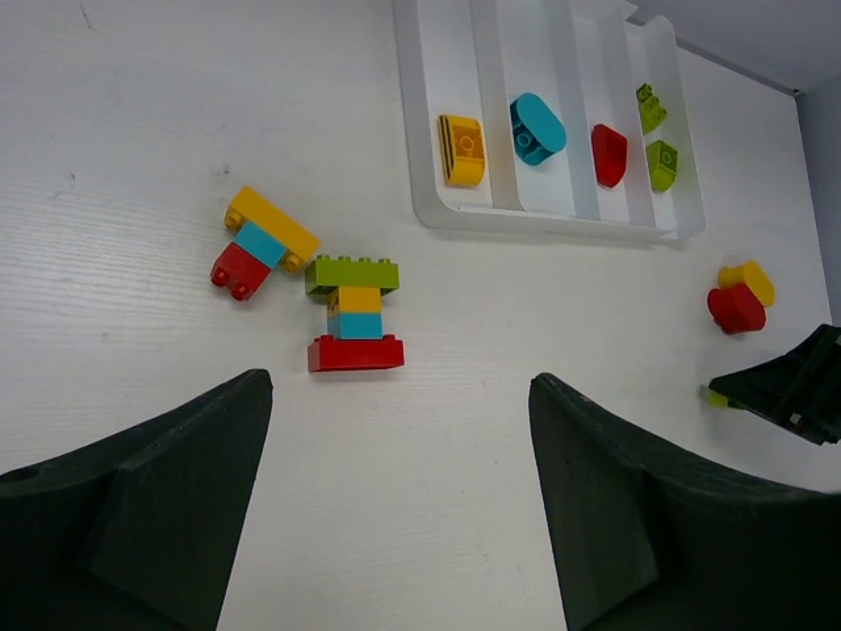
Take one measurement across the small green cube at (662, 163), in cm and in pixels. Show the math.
Real size ≈ 5.6 cm
Opposite edges: (662, 141), (662, 191)
Size in pixels = 191 − 141 = 50 px
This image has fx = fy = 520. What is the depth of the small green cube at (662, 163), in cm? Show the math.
Distance from the camera = focal length × real size / size in pixels = 520 × 5.6 / 50 = 58.2 cm
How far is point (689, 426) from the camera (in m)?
0.542
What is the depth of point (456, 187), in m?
0.455
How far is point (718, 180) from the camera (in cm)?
64.1
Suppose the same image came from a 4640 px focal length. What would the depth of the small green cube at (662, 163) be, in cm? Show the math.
Distance from the camera = focal length × real size / size in pixels = 4640 × 5.6 / 50 = 519.7 cm
